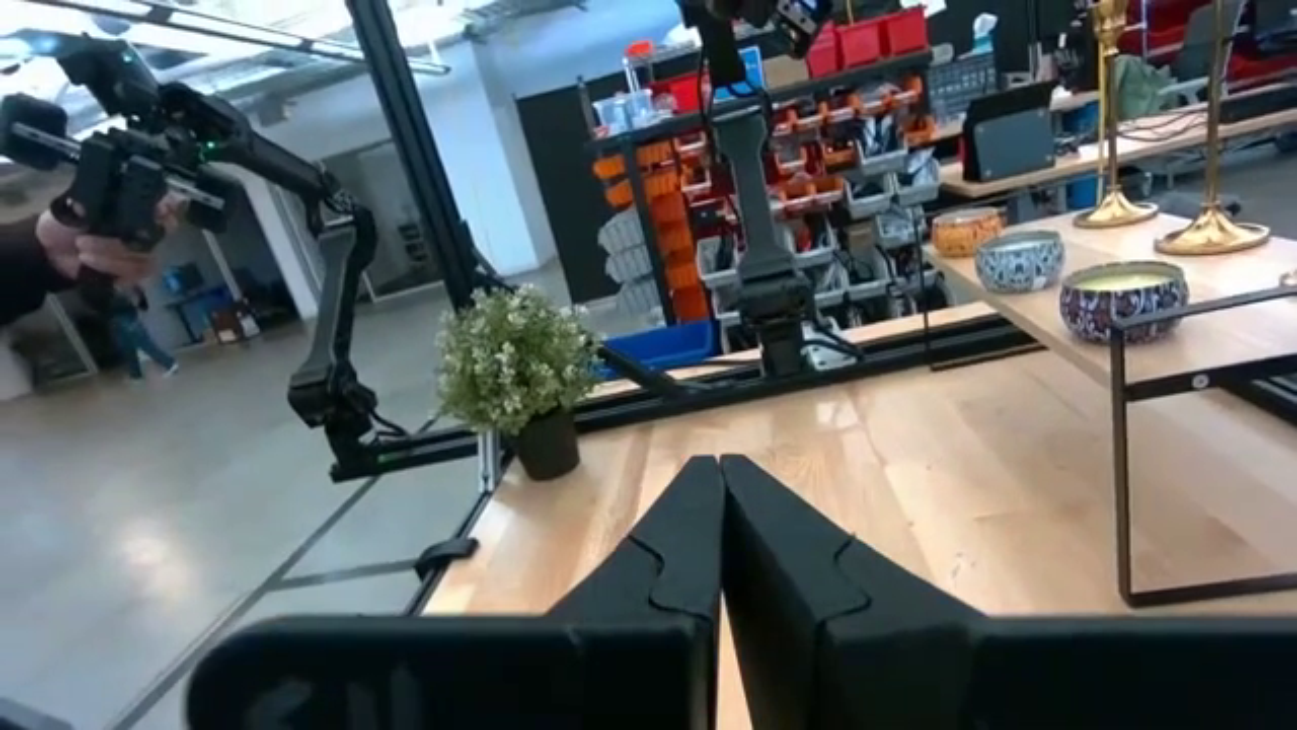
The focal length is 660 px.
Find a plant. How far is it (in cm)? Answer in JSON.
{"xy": [515, 341], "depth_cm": 66.8}
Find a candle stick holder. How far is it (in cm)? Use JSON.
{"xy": [1212, 236], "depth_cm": 48.3}
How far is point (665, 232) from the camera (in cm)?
292.8
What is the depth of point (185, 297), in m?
4.937
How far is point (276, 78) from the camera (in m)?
4.907
